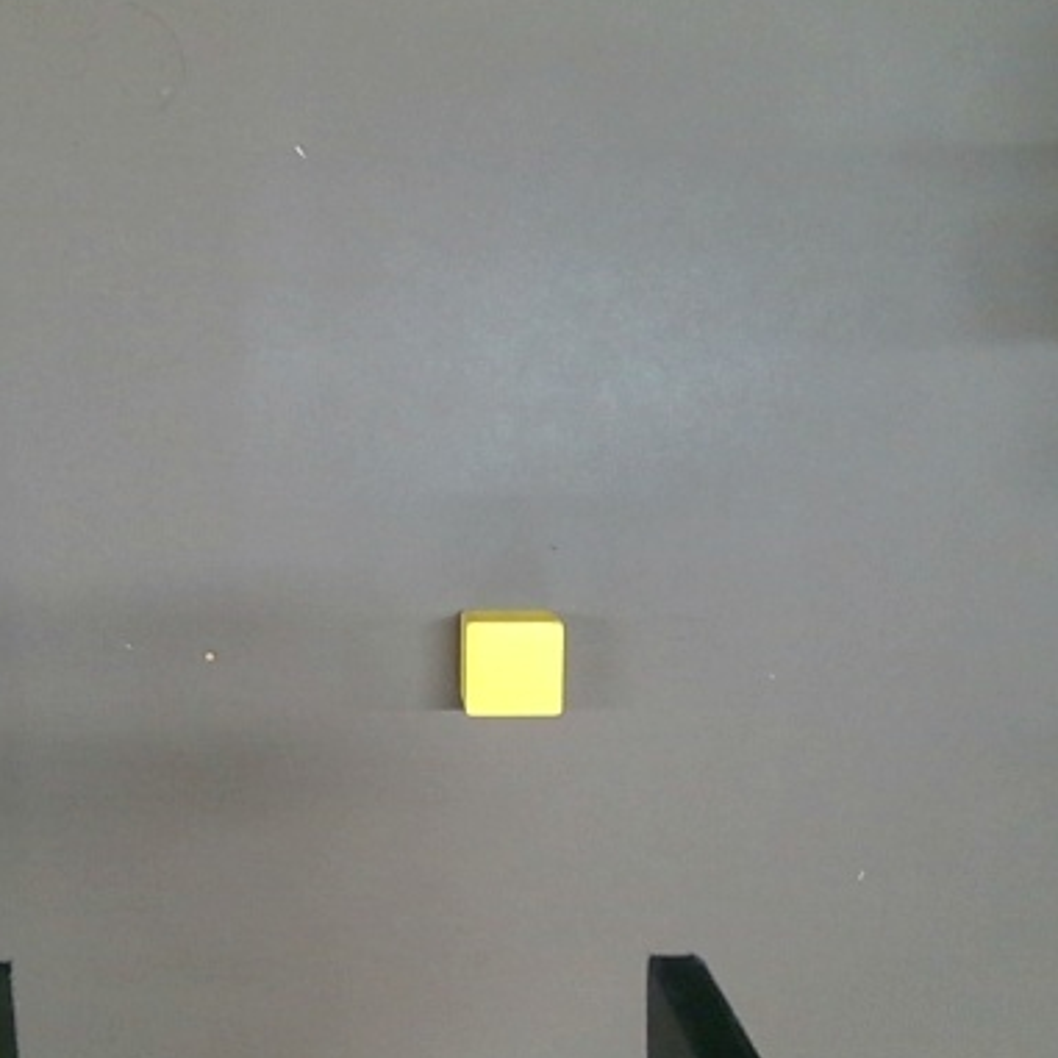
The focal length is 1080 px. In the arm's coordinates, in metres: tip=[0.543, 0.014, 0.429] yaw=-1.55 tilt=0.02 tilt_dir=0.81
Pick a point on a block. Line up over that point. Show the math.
Block: at (515, 665)
Where the gripper would land: (388, 615)
Gap right in the picture: about 0.065 m
Gap up in the picture: about -0.020 m
Picture right, in the arm's axes = (cos(yaw), sin(yaw)) = (cos(-1.55), sin(-1.55)) = (0.021, -1.000)
Picture up, in the arm's axes = (-sin(yaw), cos(yaw)) = (1.000, 0.021)
Move = gap right * picture right + gap up * picture up = 0.065 * (0.021, -1.000) + (-0.020) * (1.000, 0.021) = (-0.019, -0.065) m
Goal = tip + move = (0.543, 0.014) + (-0.019, -0.065) = (0.524, -0.051) m
Distance to move = sqrt((-0.019)^2 + (-0.065)^2) = 0.068 m
Already lined up (within 0.02 m)? 0.068 >= 0.02, so no
